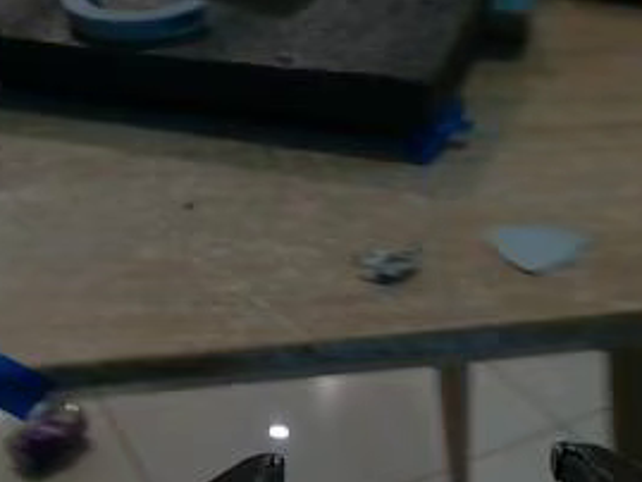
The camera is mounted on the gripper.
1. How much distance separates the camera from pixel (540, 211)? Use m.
Around 0.352 m.
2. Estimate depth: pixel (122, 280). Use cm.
Around 29.8 cm.
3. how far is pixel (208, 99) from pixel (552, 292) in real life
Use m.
Around 0.172 m.
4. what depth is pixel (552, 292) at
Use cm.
Around 29.4 cm.
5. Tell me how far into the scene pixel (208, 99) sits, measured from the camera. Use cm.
Around 39.9 cm.
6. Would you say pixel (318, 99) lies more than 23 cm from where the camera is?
Yep.
